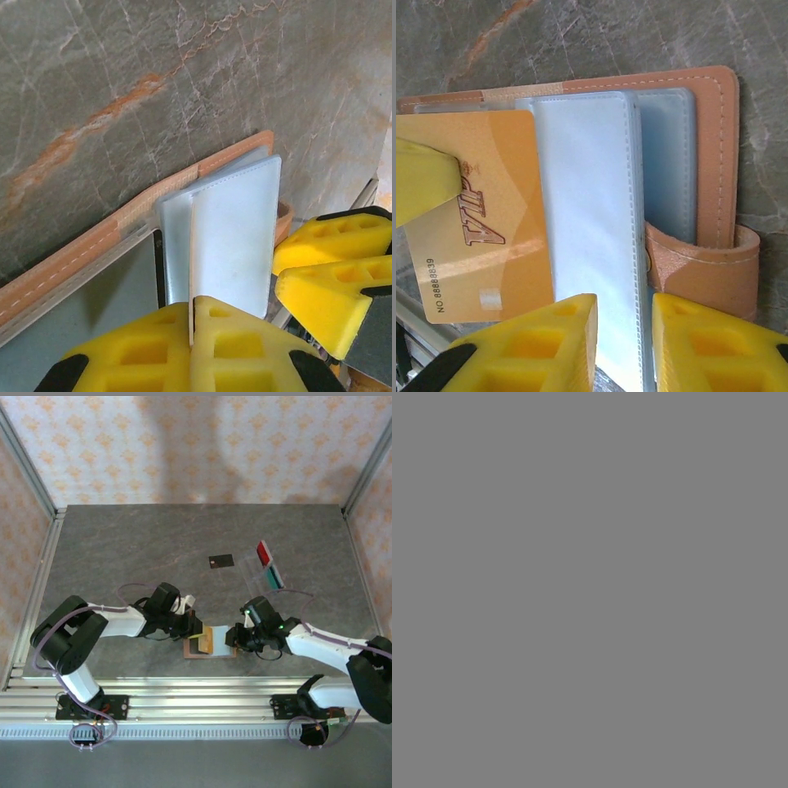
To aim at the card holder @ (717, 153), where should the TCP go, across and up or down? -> It needs 2.4 centimetres right and 4.2 centimetres up.
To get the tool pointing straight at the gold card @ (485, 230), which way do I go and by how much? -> 5.3 centimetres left and 0.2 centimetres up.
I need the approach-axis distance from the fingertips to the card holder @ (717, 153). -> Something like 1.4 centimetres.
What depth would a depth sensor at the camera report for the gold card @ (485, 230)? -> It's 12.6 centimetres away.
